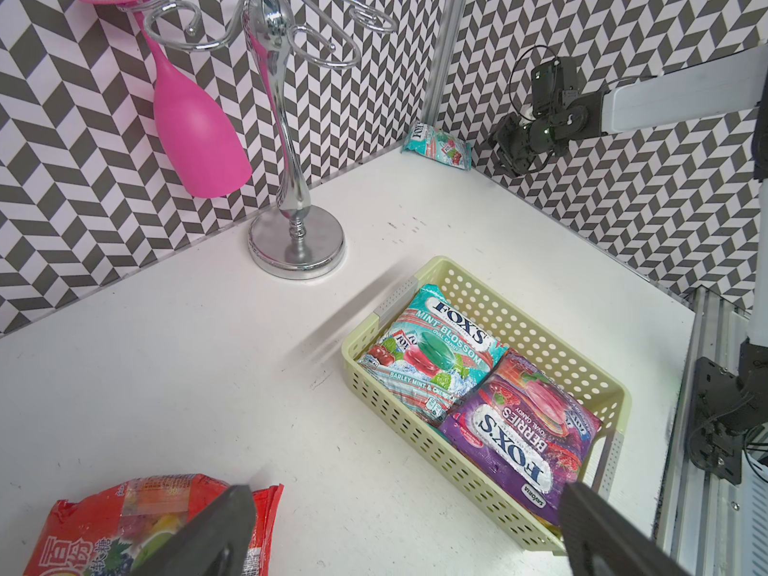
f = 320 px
| side shift to align with the pale green basket @ (402,423) (mm; use signs: + is right) | +15 |
| the red candy bag @ (102,522) approach depth from fingertips (mm) | 91 |
| approach-axis distance from the gripper tips to the pale green basket @ (402,423) (mm) | 202 |
| wrist image vertical delta from the tool axis to the red candy bag @ (102,522) (mm; use signs: + is down) | +165 |
